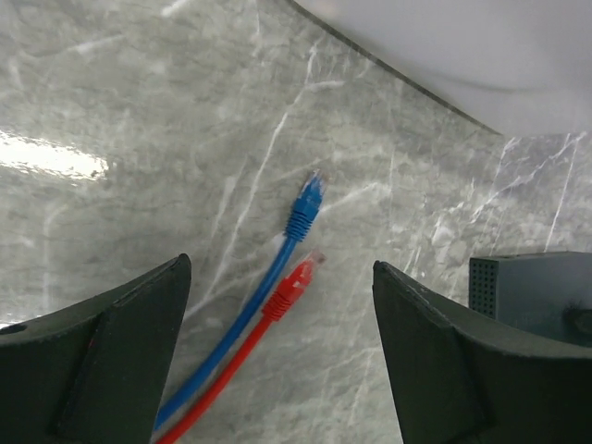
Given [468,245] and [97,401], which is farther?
[468,245]

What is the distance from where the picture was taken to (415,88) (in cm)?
25.8

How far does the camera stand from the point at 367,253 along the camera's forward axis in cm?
23.9

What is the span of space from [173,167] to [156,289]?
0.08m

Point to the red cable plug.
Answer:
[294,282]

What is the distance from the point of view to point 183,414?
183 mm

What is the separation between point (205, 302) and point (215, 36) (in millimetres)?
138

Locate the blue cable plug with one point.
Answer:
(303, 207)

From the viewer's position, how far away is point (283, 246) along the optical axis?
8.13 inches

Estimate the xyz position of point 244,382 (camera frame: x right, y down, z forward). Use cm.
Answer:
(-2.8, 8.7, 19.9)

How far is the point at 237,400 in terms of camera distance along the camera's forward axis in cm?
19.7

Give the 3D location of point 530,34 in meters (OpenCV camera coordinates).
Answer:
(0.110, -0.088, 0.167)

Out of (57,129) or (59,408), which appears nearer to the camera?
(59,408)

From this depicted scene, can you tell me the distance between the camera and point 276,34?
0.20m

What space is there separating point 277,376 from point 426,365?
13.8cm

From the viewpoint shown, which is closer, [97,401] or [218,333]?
[97,401]

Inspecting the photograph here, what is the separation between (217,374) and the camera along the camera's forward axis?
0.626 feet

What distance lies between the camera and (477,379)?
0.06 metres

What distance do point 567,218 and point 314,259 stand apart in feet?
1.01
